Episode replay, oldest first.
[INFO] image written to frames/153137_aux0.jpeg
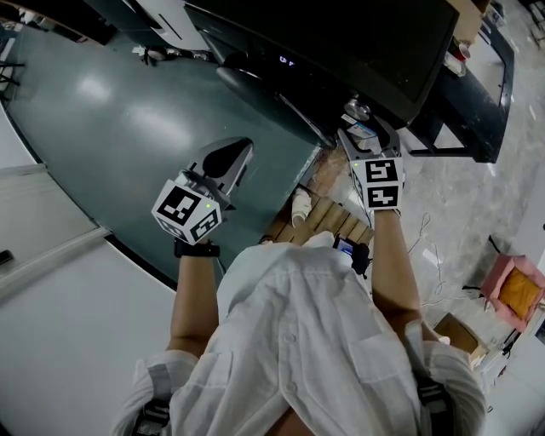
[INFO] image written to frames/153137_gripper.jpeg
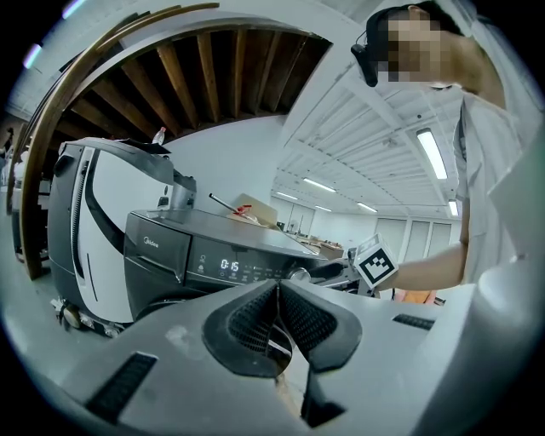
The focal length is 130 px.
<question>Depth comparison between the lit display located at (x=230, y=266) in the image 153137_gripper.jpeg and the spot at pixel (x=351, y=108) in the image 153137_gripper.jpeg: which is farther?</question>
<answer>The spot at pixel (x=351, y=108) in the image 153137_gripper.jpeg.</answer>
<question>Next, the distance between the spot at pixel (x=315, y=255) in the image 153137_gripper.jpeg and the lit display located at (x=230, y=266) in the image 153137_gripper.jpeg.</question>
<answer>Approx. 9.8 in.</answer>
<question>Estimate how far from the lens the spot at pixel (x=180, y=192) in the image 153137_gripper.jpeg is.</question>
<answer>Approx. 39.1 in.</answer>
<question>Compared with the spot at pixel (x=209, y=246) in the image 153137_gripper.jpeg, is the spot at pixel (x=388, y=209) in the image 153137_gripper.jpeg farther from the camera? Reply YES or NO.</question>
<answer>YES.</answer>
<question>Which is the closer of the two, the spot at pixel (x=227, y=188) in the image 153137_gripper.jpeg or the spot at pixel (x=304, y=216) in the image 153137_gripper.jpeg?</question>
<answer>The spot at pixel (x=227, y=188) in the image 153137_gripper.jpeg.</answer>
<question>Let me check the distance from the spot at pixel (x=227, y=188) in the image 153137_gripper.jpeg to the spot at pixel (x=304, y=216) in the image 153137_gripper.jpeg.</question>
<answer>Approx. 189.6 in.</answer>
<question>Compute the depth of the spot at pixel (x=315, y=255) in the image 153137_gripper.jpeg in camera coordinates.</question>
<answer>Approx. 14.9 in.</answer>
